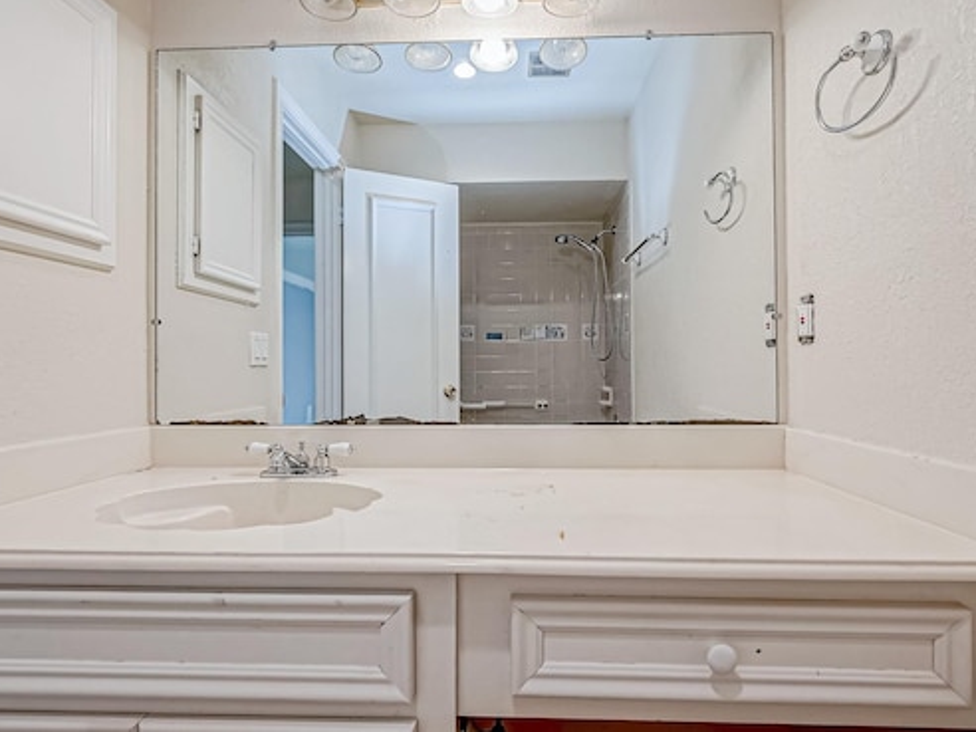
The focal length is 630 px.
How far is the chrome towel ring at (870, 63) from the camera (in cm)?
110.5
